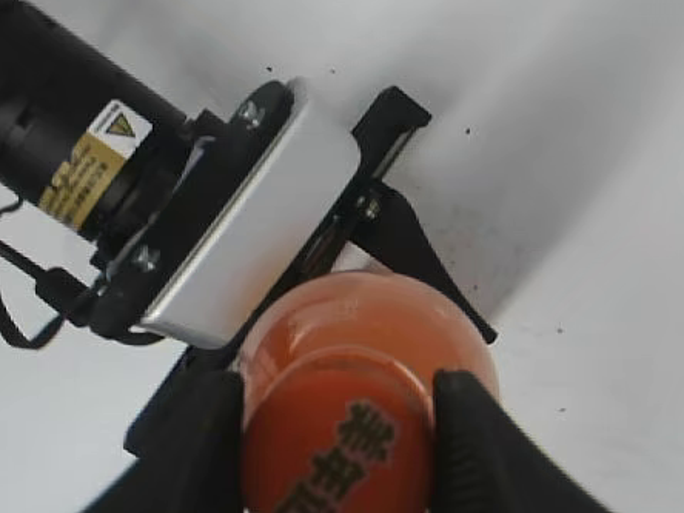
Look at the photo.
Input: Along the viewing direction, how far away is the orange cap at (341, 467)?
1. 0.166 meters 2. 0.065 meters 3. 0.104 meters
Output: 3.
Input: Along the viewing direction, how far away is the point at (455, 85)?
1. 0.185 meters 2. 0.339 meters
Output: 2.
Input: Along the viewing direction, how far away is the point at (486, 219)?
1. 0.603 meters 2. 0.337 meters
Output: 2.
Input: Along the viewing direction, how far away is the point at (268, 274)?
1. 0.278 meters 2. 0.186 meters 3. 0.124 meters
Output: 2.
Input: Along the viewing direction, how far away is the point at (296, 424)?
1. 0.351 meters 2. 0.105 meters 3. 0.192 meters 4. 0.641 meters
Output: 2.
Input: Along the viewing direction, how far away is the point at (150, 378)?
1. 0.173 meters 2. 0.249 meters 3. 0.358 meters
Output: 3.
